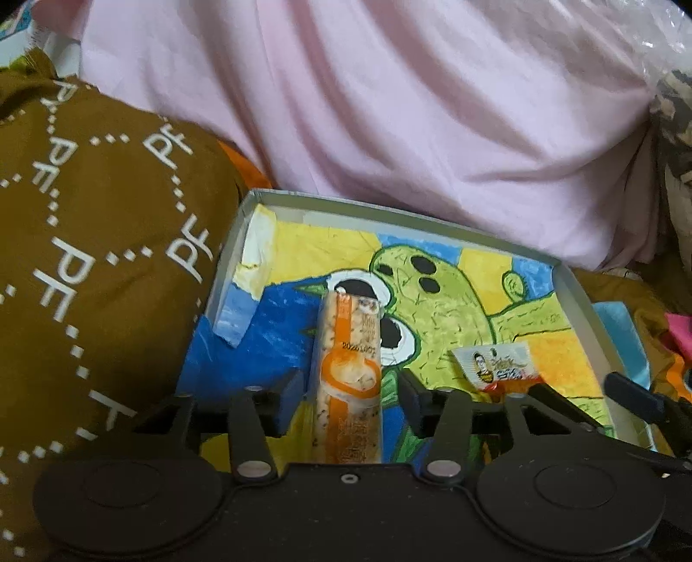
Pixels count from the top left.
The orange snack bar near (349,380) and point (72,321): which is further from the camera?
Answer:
The orange snack bar near (349,380)
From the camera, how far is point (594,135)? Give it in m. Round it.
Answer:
0.29 metres
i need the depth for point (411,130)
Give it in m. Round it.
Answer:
0.27 metres
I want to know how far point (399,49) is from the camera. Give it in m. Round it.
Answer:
0.25 metres
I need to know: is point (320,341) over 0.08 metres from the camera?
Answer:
Yes
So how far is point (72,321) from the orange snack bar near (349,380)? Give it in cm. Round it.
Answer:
14 centimetres
